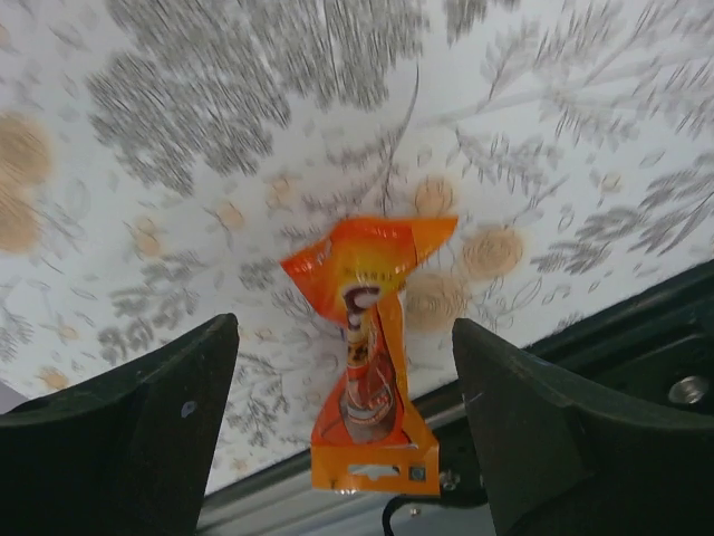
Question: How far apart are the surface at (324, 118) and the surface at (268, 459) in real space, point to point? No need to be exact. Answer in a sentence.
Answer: It's about 0.24 m.

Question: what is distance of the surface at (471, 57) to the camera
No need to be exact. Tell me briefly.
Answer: Around 0.16 m.

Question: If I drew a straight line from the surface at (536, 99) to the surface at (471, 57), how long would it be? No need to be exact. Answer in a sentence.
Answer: My estimate is 0.03 m.

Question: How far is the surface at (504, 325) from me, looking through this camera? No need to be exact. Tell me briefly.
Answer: Somewhere near 0.23 m.

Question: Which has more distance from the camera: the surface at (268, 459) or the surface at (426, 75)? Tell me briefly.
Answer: The surface at (268, 459), I'd say.

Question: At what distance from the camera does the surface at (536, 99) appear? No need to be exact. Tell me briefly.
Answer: 0.17 m or so.

